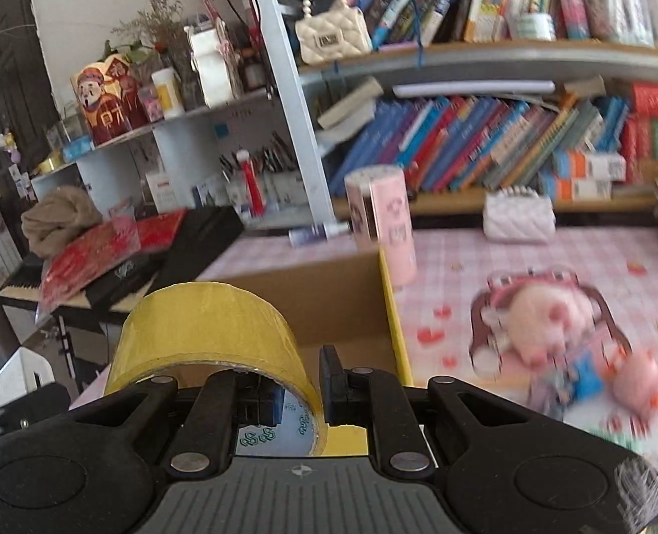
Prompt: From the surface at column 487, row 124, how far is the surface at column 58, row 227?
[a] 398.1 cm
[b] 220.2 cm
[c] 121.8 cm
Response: [c]

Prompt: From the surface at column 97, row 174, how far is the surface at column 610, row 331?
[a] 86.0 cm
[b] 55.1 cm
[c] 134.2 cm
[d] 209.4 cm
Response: [c]

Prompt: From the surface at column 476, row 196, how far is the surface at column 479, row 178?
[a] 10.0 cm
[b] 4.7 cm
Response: [b]

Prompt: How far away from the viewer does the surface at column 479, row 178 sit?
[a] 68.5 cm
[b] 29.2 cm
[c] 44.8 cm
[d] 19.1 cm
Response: [a]

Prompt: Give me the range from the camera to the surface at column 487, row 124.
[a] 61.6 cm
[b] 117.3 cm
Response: [a]

